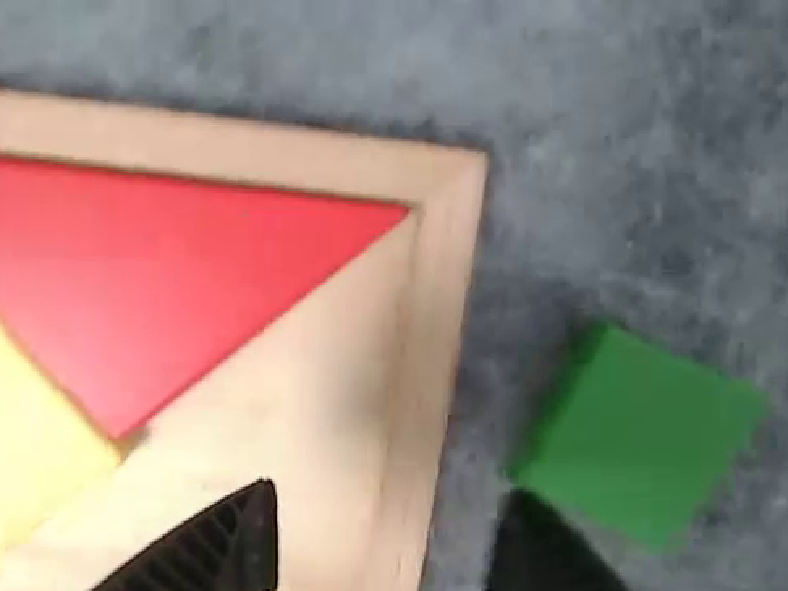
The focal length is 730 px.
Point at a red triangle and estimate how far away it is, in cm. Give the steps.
Position in the image: (130, 279)
Endpoints: (97, 424), (127, 173)
Apparent size = √((127 − 97)² + (424 − 173)²) = 253 px
True size ≈ 5.2 cm
Distance = focal length × true size ÷ apparent size = 730 × 5.2 ÷ 253 = 15.0 cm
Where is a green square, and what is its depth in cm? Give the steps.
Position in the image: (641, 429)
Endpoints: (595, 520), (679, 358)
Apparent size = √((679 − 595)² + (520 − 358)²) = 182 px
True size ≈ 3.6 cm
Distance = focal length × true size ÷ apparent size = 730 × 3.6 ÷ 182 = 14.4 cm
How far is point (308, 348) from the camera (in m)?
0.15
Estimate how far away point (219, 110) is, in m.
0.14
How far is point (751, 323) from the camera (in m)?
0.15
